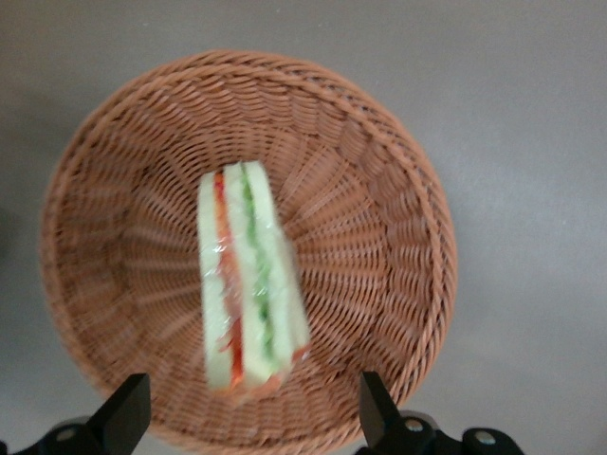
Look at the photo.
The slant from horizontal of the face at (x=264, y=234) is 46 deg.
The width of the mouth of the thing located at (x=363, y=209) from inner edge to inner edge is 26.7 centimeters.
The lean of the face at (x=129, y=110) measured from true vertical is 26 deg.
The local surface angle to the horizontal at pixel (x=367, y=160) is 63 deg.
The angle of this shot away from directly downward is 10 deg.
